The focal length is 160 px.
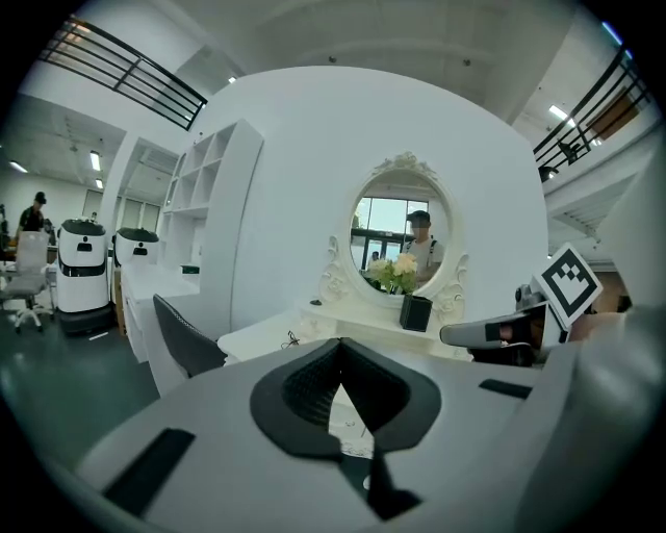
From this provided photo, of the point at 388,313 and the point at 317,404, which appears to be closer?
the point at 317,404

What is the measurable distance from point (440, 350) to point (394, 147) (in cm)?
93.7

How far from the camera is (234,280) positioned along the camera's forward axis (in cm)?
97.2

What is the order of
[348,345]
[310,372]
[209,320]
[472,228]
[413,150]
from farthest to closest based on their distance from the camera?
1. [209,320]
2. [413,150]
3. [472,228]
4. [348,345]
5. [310,372]

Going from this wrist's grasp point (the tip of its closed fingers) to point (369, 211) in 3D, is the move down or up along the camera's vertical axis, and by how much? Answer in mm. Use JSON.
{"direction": "up", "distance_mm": 302}

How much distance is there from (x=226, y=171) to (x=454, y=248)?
1287mm

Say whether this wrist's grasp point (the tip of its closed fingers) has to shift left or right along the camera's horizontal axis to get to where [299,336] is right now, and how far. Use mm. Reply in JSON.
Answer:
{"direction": "left", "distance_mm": 138}

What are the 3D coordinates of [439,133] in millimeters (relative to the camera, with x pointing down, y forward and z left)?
(-678, 583, -550)

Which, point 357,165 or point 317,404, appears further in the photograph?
point 357,165

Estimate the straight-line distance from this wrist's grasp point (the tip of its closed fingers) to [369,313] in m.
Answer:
0.600

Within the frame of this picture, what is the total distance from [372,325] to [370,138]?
36.16 inches

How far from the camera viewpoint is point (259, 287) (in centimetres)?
90.6

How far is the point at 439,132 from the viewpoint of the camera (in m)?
0.583

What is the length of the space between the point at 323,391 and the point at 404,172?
0.829 meters

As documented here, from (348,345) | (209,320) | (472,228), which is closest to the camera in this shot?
(348,345)

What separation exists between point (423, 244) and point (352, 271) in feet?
1.129

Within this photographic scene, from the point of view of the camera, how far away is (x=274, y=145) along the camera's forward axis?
0.934 m

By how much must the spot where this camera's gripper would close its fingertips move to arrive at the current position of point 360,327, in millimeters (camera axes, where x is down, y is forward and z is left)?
(201, 484, -98)

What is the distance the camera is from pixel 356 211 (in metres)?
0.736

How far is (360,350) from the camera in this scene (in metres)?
0.087

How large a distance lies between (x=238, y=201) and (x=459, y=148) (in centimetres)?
133.0

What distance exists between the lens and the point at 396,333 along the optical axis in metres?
0.556

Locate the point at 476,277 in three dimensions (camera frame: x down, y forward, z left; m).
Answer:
(0.059, 0.537, -0.610)

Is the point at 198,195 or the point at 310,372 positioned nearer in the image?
the point at 310,372

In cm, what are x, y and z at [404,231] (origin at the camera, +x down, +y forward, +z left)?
(-14.7, 67.7, -32.2)

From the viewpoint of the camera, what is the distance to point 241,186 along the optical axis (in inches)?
35.90

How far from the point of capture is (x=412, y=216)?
2.182ft
